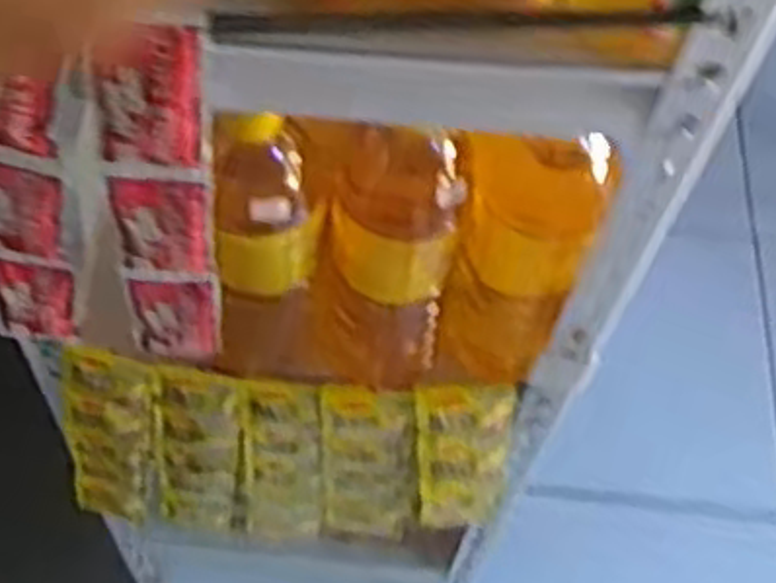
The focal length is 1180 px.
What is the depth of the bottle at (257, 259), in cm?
75.6
